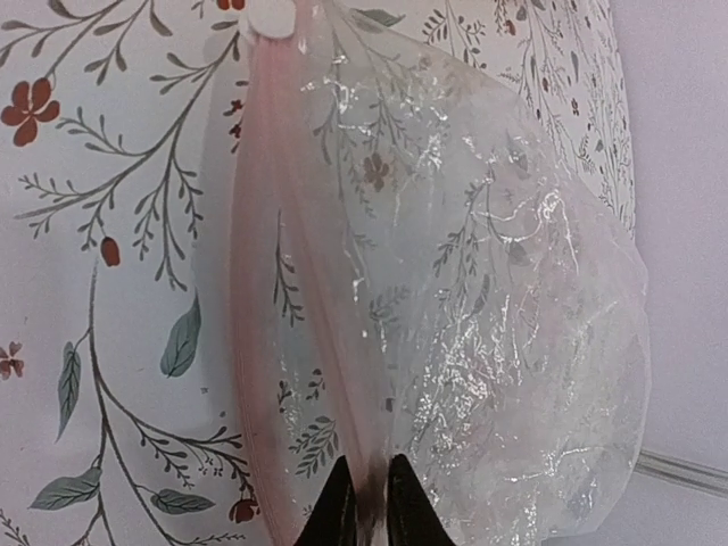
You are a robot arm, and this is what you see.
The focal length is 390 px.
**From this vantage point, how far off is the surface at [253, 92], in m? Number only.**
0.113

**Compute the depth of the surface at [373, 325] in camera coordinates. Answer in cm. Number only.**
15.8

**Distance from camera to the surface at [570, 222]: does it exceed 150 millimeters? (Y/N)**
Y

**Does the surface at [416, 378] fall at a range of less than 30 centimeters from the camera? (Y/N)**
Y

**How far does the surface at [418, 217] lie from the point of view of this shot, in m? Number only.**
0.166

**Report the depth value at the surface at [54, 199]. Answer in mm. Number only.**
80

